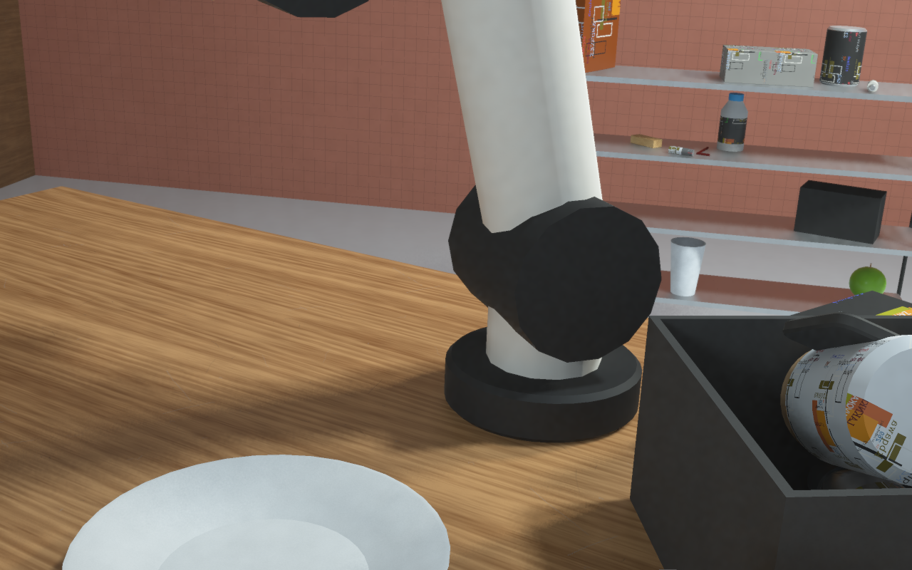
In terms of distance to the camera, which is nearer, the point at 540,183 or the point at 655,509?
the point at 655,509

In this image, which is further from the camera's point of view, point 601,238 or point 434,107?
point 434,107

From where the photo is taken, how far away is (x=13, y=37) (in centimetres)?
398.2

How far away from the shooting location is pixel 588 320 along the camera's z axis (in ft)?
2.269

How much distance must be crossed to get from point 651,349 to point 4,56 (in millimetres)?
3909

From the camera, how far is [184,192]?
4.050 meters

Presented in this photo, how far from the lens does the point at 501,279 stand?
0.682 m

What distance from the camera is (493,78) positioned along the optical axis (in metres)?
0.644

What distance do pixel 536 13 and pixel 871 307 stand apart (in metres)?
0.343

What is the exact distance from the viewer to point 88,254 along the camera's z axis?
1050 millimetres

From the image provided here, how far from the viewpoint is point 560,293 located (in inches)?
26.63

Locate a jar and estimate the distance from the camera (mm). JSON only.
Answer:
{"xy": [855, 406], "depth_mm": 495}

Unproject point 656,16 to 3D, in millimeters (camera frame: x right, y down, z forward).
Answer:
(675, -906, 3528)

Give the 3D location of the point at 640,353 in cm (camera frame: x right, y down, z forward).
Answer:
(15.1, 5.6, 86.0)

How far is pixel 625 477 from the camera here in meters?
0.667

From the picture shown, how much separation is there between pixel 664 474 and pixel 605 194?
10.635 ft

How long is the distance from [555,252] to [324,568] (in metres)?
0.243

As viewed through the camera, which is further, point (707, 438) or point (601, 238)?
point (601, 238)
